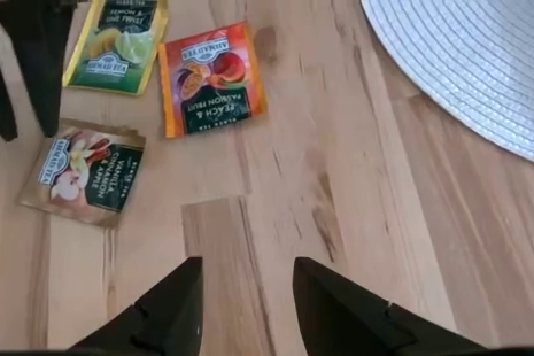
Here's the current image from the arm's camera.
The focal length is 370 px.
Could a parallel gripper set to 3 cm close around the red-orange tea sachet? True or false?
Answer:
false
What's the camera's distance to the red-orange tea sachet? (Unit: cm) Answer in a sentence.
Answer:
The distance between the lens and the red-orange tea sachet is 24.1 cm.
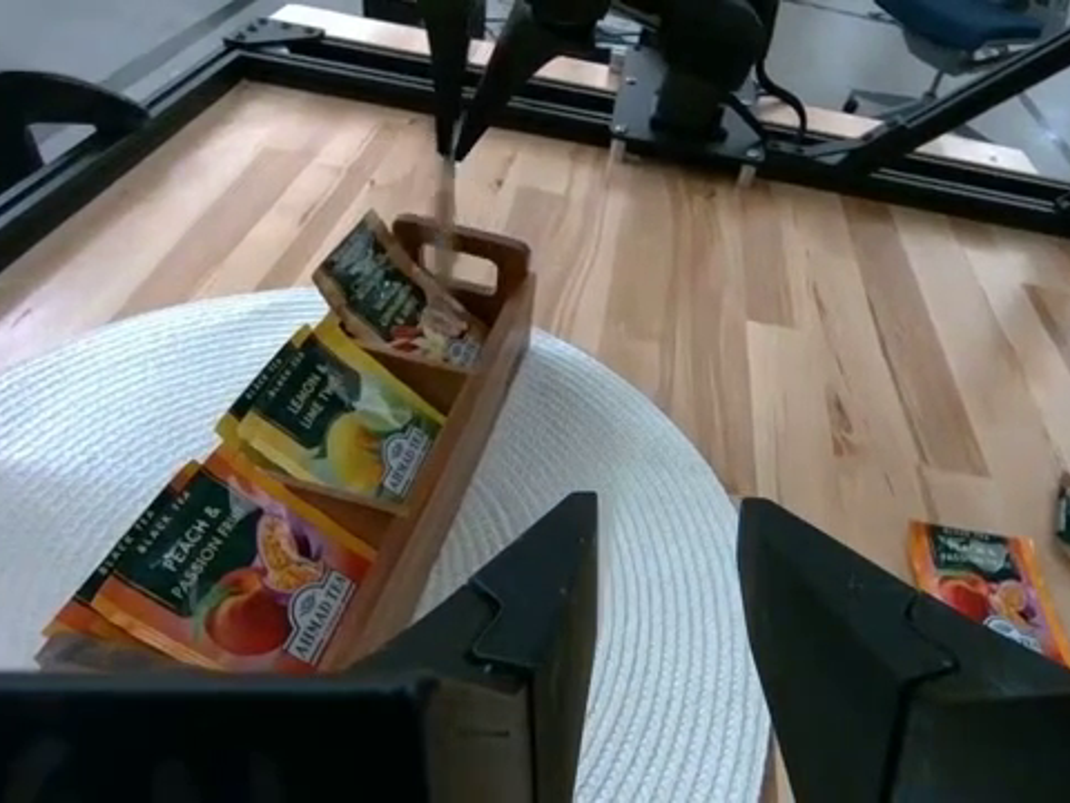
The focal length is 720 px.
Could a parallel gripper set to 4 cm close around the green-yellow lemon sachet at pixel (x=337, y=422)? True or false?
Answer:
false
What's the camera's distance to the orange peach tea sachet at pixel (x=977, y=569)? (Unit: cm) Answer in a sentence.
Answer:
The distance between the lens and the orange peach tea sachet at pixel (x=977, y=569) is 33.5 cm.
